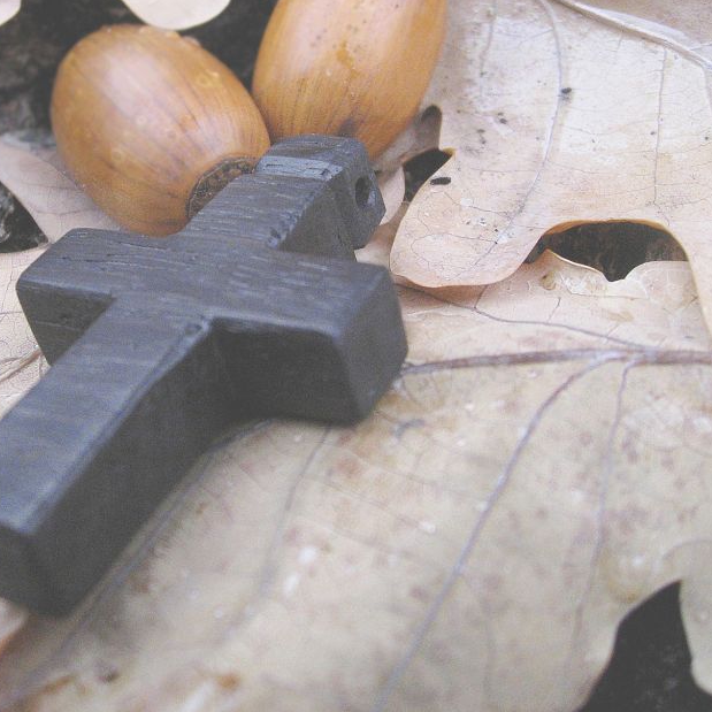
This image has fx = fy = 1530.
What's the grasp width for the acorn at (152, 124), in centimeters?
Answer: 1.7 centimeters
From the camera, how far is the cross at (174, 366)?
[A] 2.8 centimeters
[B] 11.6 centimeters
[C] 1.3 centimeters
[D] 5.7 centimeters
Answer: B
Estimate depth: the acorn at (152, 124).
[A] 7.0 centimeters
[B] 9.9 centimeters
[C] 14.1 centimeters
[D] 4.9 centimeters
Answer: C
